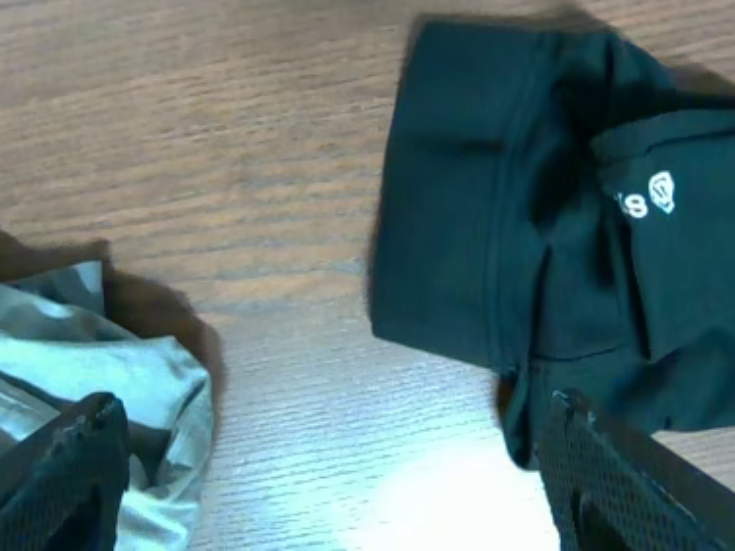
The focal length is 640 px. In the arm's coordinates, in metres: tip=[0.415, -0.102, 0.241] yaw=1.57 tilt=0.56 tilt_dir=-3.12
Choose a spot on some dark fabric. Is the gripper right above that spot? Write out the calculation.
Dark fabric: pixel (673, 250)
Where the gripper would land: (337, 310)
Offset right in the image: about 0.143 m
Offset up in the image: about 0.032 m
Image right, in the arm's axes = (cos(yaw), sin(yaw)) = (cos(1.57), sin(1.57)) = (0.001, 1.000)
Image up, in the arm's axes = (-sin(yaw), cos(yaw)) = (-1.000, 0.001)
Move = offset right * image right + offset up * image up = 0.143 * (0.001, 1.000) + 0.032 * (-1.000, 0.001) = (-0.032, 0.143) m
Target = tip + move = (0.415, -0.102) + (-0.032, 0.143) = (0.383, 0.041) m
Length of the move = sqrt((-0.032)^2 + 0.143^2) = 0.147 m
Lined up (within 0.02 m)? 0.147 >= 0.02, so no
